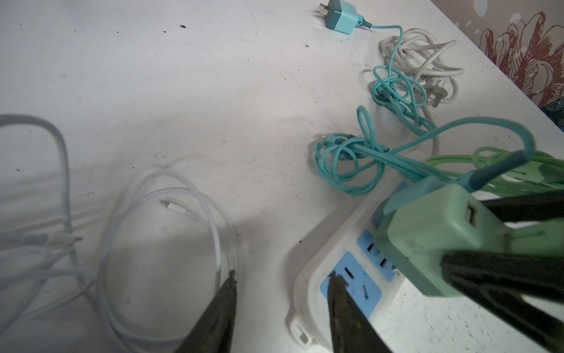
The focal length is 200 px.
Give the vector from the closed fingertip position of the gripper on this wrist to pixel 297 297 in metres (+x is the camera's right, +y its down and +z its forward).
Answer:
(0.012, 0.033, 0.047)

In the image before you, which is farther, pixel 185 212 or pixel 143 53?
pixel 143 53

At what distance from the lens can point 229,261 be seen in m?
0.144

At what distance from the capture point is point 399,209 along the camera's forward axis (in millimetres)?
113

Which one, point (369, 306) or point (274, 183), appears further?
point (274, 183)

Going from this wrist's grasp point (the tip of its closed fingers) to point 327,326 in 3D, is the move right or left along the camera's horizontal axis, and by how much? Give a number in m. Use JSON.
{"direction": "right", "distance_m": 0.029}

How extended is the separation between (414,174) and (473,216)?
0.195ft

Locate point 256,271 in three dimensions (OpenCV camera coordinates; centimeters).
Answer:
(-1.8, 6.9, 14.6)

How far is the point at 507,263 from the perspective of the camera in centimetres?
6.8

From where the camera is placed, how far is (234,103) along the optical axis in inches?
8.14

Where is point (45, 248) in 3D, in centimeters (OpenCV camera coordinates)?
(-14.4, 4.4, 12.1)

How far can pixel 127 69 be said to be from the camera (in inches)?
7.50

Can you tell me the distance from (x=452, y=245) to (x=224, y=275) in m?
0.131

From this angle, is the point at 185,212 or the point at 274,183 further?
the point at 274,183

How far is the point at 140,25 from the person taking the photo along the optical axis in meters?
0.219

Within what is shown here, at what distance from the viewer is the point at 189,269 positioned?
0.136 metres

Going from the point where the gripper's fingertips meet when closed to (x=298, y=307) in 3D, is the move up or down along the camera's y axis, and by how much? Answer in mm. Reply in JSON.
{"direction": "down", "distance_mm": 39}

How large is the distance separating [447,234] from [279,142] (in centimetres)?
14.8

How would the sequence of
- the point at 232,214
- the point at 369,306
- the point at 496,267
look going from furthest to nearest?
1. the point at 232,214
2. the point at 369,306
3. the point at 496,267

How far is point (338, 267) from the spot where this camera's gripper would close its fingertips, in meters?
0.057

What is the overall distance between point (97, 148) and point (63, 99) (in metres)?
0.054

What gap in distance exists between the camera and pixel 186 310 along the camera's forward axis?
126 mm

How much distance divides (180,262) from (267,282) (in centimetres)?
6.2

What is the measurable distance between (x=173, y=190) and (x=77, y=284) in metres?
0.072

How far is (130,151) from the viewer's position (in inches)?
6.26

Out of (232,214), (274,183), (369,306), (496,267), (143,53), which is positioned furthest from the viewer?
(143,53)

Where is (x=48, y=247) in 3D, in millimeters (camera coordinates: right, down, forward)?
(-143, 43, 122)
